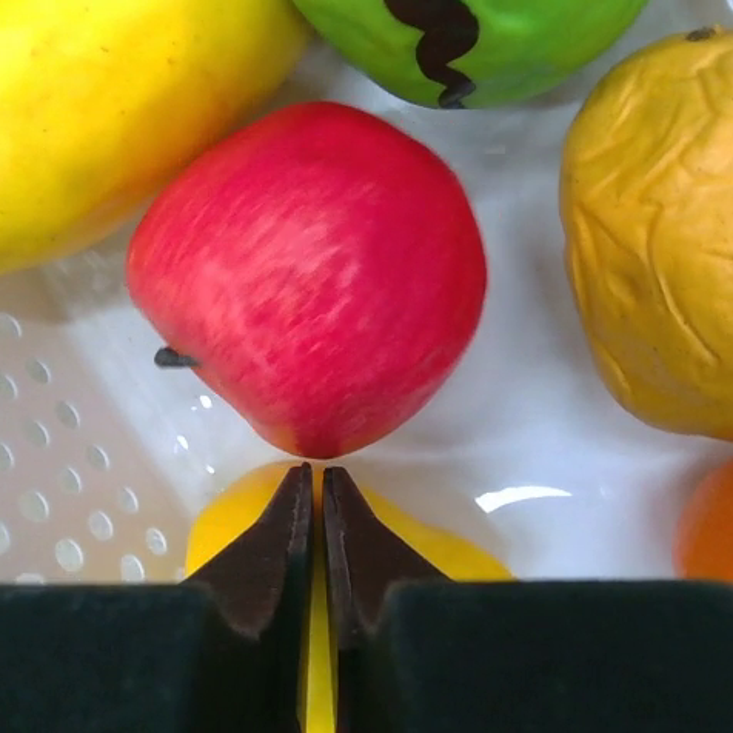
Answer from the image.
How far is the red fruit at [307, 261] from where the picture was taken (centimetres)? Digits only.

11.1

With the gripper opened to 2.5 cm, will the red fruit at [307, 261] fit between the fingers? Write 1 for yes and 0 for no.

0

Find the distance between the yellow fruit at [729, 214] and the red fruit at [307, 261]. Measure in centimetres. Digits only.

7.4

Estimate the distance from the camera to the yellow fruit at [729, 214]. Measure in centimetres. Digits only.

11.5

